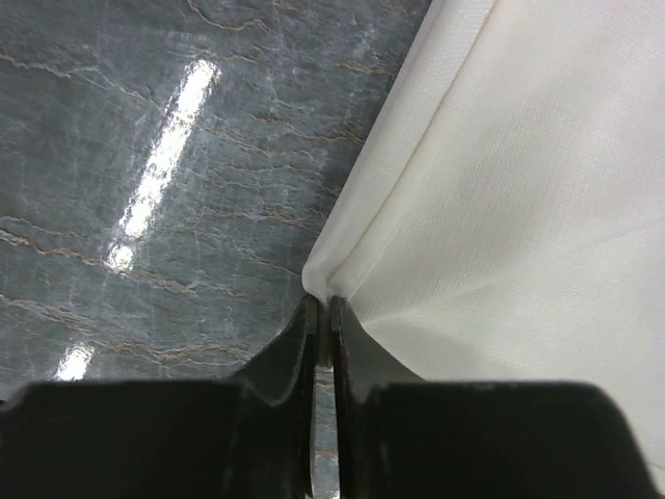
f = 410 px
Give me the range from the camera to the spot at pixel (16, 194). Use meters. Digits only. 0.134
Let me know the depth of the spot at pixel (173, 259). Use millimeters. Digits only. 145
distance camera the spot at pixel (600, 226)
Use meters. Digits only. 0.153
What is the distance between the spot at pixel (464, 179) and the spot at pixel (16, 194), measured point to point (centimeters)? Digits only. 15.3
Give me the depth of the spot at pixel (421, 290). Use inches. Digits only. 6.0
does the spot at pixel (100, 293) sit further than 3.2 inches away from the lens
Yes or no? Yes.
